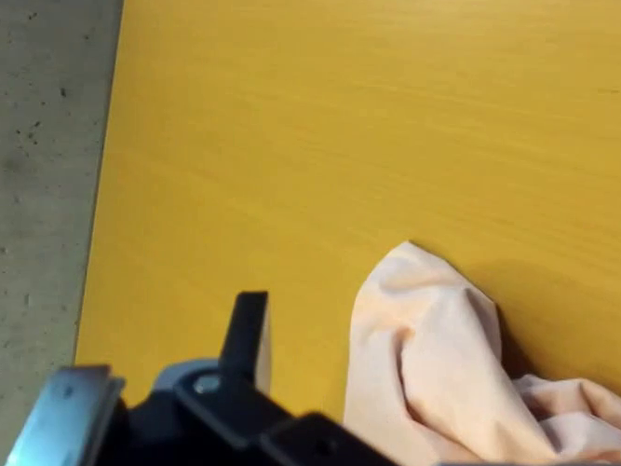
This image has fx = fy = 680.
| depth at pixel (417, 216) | 47.5 cm. |
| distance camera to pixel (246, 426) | 10.1 cm. |
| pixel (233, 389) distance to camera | 11.4 cm. |
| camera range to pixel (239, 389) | 11.4 cm. |
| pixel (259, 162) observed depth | 62.6 cm. |
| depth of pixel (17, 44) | 80.2 cm. |
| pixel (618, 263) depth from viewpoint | 36.3 cm. |
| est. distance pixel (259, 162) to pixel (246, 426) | 53.5 cm. |
